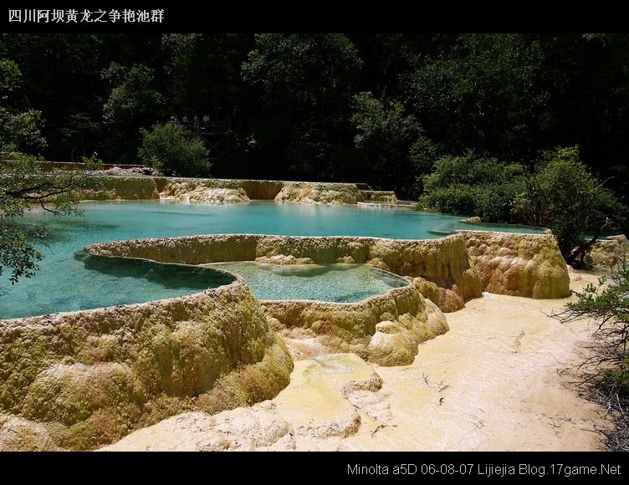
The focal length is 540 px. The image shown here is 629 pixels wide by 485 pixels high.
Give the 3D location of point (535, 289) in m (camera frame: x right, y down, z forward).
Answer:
(4.72, 1.01, 11.44)

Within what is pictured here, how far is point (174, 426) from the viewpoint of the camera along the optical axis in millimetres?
4645

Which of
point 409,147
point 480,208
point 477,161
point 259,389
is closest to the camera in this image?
point 259,389

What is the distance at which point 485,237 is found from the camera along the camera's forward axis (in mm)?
12203

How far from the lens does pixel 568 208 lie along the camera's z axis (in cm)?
1436

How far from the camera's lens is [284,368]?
6.18m

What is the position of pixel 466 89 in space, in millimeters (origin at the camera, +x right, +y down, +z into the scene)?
(6661, -6734, 23500)

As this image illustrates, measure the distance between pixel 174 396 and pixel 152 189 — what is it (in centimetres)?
1673

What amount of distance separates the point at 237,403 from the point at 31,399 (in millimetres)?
1853

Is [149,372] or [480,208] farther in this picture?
[480,208]

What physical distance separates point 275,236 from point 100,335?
21.6 ft

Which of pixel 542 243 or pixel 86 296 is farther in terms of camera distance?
pixel 542 243

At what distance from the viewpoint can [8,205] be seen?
520cm

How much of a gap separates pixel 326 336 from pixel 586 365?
359cm

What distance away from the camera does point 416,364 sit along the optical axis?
7.33 m

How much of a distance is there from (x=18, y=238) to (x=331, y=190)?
1649 centimetres

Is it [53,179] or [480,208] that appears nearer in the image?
[53,179]

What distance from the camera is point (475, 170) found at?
19.8 meters

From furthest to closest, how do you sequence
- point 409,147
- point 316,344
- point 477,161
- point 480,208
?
point 409,147, point 477,161, point 480,208, point 316,344

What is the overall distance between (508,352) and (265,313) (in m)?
3.61

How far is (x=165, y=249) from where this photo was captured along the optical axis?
32.9 ft

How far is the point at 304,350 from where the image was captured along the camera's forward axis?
7.10m

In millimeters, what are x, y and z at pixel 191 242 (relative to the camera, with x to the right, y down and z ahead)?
(-2390, 8, 10375)
